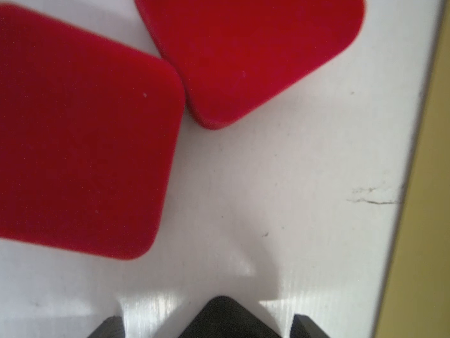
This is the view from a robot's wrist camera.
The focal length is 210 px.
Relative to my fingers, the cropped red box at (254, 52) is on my right.
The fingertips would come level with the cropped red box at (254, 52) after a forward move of 1.7 cm.
